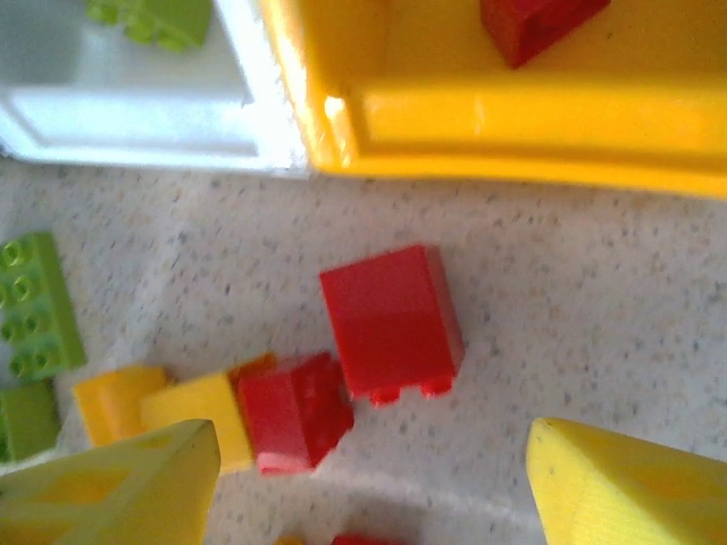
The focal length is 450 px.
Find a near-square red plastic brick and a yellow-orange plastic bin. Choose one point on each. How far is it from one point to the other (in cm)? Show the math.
Near-square red plastic brick: at (392, 317), depth ~ 12.4 cm
Yellow-orange plastic bin: at (510, 119), depth ~ 10.3 cm
Gap in the image plane ~ 5.5 cm
Depth gap = 12.4 - 10.3 = 2.1 cm
Straight-line distance = sqrt(gap in the image plane**2 + depth gap**2) = sqrt(5.5**2 + 2.1**2) = 5.9 cm
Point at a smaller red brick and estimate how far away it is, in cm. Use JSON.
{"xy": [293, 409], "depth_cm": 13.5}
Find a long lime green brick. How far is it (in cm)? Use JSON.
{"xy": [40, 301], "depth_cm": 19.4}
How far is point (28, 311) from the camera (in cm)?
19.6
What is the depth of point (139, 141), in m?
0.143
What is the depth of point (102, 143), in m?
0.148
